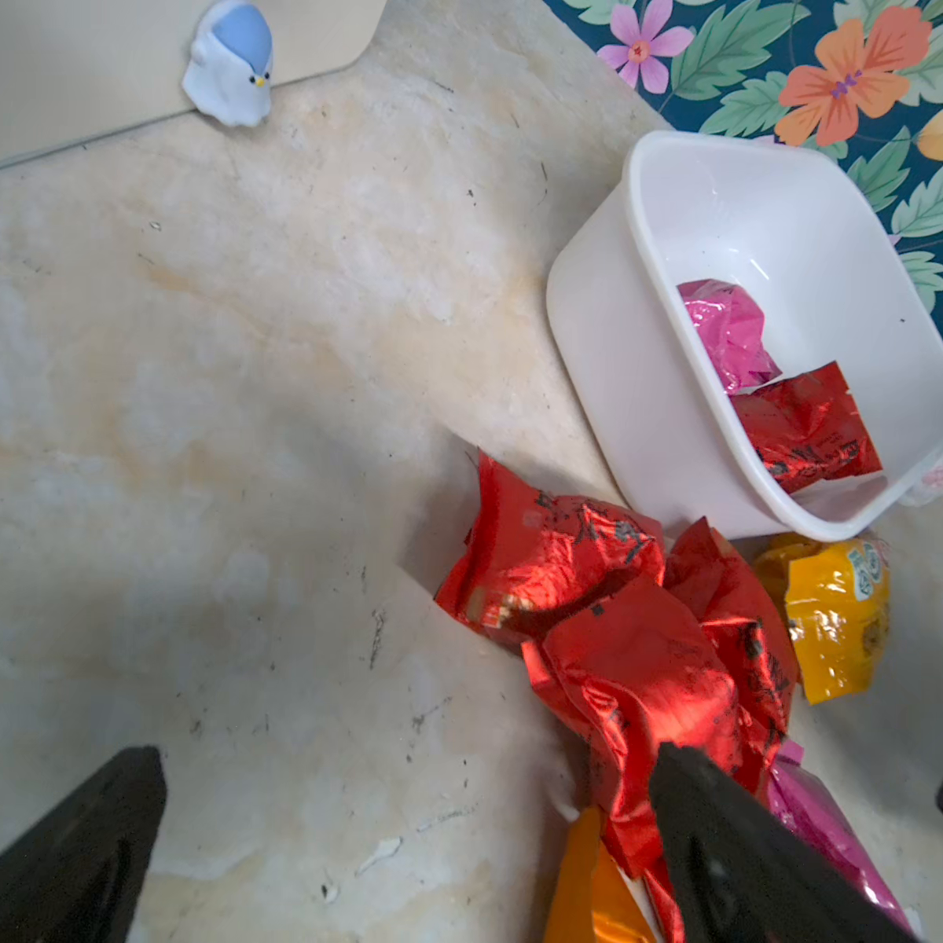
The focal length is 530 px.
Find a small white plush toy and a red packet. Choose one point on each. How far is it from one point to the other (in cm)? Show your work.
Small white plush toy: at (225, 83), depth ≈ 16.7 cm
Red packet: at (801, 420), depth ≈ 24.4 cm
Gap in the image plane ≈ 25.7 cm
Depth gap = 24.4 - 16.7 = 7.7 cm
Distance = sqrt(gap in the image plane^2 + depth gap^2) = sqrt(25.7^2 + 7.7^2) = 26.8 cm
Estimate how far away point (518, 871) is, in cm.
16.6
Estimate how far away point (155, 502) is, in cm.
14.9
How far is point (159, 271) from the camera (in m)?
0.169
